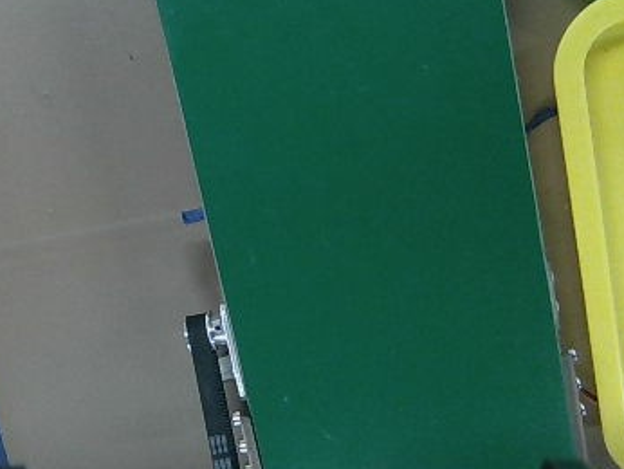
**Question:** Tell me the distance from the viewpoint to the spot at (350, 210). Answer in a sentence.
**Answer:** The z-distance from the camera to the spot at (350, 210) is 38.7 centimeters.

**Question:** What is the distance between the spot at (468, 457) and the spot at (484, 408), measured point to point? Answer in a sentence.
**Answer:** The distance of the spot at (468, 457) from the spot at (484, 408) is about 2.6 centimeters.

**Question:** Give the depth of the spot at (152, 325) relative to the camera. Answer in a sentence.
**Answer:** From the lens, the spot at (152, 325) is about 47.1 centimeters away.

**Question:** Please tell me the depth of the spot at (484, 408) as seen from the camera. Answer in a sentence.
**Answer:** The spot at (484, 408) appears at a camera distance of 41.6 centimeters.

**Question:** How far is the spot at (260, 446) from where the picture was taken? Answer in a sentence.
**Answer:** The distance from the camera to the spot at (260, 446) comes out to 41.4 centimeters.

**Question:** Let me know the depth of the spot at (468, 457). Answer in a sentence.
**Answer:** From the lens, the spot at (468, 457) is about 42.2 centimeters away.

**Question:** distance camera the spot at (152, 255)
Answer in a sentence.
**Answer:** In this image, the depth of the spot at (152, 255) is roughly 46.1 centimeters.

